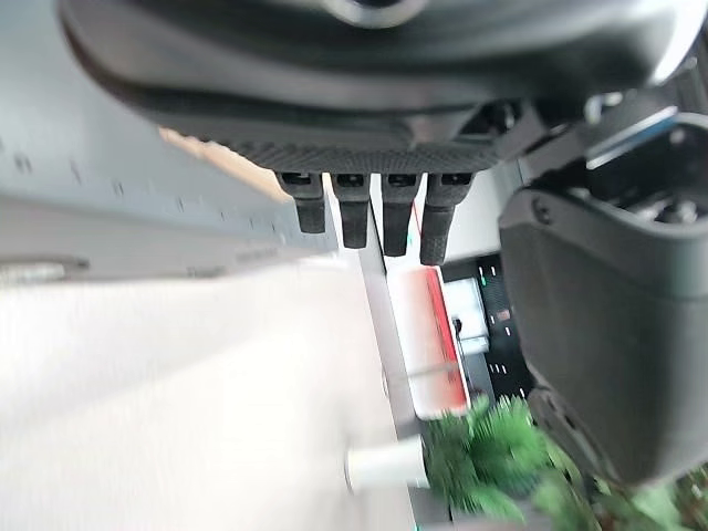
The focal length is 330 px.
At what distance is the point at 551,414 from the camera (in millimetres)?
90

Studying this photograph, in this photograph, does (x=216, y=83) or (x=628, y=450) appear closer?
(x=216, y=83)

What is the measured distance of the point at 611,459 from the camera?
0.075m

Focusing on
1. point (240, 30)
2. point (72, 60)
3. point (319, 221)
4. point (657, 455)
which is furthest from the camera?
point (72, 60)

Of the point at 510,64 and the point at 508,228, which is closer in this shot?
the point at 510,64

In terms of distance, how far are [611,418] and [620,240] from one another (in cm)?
4.1

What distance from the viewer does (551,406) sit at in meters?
0.089

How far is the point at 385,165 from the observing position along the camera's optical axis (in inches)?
2.97

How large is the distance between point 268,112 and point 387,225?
11.5cm

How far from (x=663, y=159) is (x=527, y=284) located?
0.034 meters

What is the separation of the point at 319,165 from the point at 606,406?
84 millimetres

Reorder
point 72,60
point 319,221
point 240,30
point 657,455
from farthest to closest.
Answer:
point 72,60, point 319,221, point 657,455, point 240,30

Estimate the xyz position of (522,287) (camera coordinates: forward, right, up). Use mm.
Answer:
(82, 37, -3)

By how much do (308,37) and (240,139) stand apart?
24 millimetres

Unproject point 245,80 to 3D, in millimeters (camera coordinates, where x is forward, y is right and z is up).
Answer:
(49, -18, 28)

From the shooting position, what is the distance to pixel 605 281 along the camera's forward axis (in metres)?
0.061

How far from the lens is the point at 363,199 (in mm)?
153

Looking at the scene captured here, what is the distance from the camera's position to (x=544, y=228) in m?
0.068

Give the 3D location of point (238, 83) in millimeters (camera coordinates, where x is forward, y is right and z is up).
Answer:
(49, -19, 28)

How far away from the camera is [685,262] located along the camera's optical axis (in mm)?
53

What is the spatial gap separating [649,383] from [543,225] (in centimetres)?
3.5

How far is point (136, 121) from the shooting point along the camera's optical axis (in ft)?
1.253

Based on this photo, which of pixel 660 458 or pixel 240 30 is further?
pixel 660 458
